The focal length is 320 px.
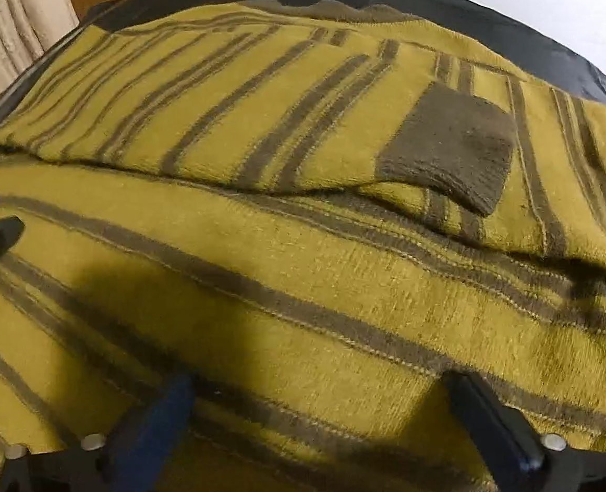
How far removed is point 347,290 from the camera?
124 mm

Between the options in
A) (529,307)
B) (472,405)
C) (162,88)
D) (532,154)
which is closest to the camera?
(472,405)

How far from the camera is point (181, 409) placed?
95 mm

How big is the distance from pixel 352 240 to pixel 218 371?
7.5cm

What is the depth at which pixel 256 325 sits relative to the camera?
120mm

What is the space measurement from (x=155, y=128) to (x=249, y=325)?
0.127 metres

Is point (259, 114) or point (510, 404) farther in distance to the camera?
point (259, 114)

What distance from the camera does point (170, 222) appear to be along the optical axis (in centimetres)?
14.3

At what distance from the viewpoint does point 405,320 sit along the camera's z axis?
0.117m

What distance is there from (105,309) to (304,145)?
0.394 ft

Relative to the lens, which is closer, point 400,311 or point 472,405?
point 472,405

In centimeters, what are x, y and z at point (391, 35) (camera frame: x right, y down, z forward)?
(6.9, -17.9, 22.0)

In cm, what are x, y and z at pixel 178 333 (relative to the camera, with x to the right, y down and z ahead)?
(-5.1, 3.4, 12.0)

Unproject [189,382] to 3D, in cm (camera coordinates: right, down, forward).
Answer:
(-4.2, 4.8, 10.3)

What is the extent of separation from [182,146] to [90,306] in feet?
0.300

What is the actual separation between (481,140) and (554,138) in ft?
0.220

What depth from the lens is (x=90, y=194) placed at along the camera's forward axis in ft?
0.521

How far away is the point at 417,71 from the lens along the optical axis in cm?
18.3

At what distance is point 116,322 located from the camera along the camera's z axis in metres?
0.123

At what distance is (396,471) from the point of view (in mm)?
91

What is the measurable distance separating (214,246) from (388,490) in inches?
4.74

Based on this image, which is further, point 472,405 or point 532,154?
point 532,154

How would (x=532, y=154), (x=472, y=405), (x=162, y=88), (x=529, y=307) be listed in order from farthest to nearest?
(x=162, y=88) → (x=532, y=154) → (x=529, y=307) → (x=472, y=405)
